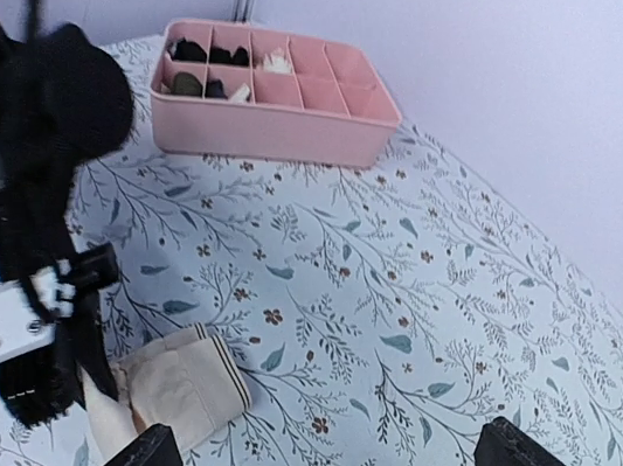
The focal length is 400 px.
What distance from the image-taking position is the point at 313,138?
0.461 meters

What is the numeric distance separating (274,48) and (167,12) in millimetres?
306

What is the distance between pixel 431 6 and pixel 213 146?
40.2cm

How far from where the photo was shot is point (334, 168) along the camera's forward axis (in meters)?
0.505

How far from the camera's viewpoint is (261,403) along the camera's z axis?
293mm

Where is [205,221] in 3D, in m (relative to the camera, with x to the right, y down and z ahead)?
(-0.108, -0.012, 0.396)

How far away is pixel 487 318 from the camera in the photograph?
0.411 m

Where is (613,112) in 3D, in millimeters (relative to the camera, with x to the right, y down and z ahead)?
(401, -164, 410)

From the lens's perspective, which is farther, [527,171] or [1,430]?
[527,171]

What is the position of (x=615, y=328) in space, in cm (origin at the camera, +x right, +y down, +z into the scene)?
(45.5, 14.2, 46.4)

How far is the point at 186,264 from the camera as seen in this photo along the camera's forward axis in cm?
35.7

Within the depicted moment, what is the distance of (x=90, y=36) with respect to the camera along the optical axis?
23.64 inches

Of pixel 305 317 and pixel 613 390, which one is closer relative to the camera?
pixel 305 317

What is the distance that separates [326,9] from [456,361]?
0.635 meters

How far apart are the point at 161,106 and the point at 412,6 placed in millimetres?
426

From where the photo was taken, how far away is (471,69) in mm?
536

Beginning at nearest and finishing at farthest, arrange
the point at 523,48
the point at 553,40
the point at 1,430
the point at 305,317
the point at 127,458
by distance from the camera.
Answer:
the point at 127,458
the point at 1,430
the point at 305,317
the point at 553,40
the point at 523,48

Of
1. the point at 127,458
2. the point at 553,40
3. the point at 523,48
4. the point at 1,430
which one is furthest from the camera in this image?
the point at 523,48

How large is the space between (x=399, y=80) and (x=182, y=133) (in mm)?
391

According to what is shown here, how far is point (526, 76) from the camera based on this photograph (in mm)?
481

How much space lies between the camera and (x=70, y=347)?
0.482 feet

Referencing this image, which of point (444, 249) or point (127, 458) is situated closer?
point (127, 458)

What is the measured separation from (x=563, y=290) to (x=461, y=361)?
0.797 feet
